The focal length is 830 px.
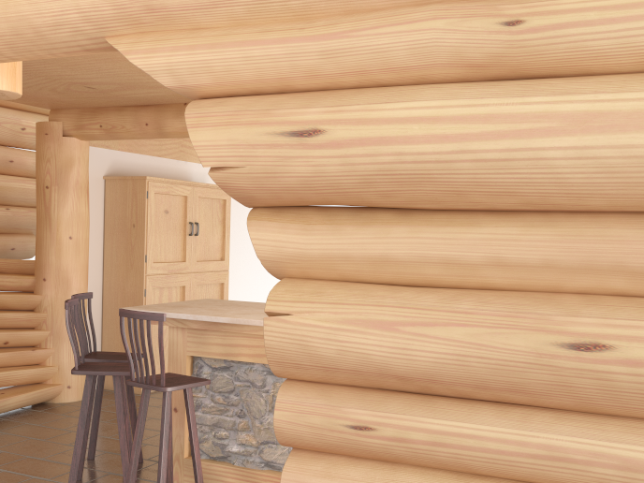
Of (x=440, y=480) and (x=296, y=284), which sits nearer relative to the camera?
(x=440, y=480)

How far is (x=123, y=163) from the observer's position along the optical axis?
9.56 metres

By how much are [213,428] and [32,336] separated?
337 centimetres

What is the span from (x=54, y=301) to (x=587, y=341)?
6.57 m

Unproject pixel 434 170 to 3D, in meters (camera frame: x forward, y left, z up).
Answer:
(3.31, -0.44, 0.28)

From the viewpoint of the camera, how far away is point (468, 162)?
3.23 meters

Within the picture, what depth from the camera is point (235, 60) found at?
12.4 feet

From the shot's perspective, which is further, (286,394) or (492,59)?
(286,394)

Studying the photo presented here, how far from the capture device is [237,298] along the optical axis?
39.5 feet

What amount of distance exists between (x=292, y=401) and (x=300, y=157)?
41.8 inches

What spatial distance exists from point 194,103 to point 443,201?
1287 millimetres

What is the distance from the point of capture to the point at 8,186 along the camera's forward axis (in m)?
9.48

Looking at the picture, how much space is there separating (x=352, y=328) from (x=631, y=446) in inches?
44.9

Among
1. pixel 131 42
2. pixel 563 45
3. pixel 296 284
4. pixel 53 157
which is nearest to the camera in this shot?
pixel 563 45

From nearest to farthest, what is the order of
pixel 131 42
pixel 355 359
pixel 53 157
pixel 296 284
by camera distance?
pixel 355 359
pixel 296 284
pixel 131 42
pixel 53 157

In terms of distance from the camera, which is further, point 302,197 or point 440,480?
point 302,197

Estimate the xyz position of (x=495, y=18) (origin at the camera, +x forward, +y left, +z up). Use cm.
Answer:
(329, -67, 87)

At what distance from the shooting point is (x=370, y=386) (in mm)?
3569

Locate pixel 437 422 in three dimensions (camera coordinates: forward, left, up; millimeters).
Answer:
(3343, -464, -729)

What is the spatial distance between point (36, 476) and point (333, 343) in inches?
137

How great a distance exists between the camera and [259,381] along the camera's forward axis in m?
5.62

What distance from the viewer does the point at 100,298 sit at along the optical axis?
9249 mm

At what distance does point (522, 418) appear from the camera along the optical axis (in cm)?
324
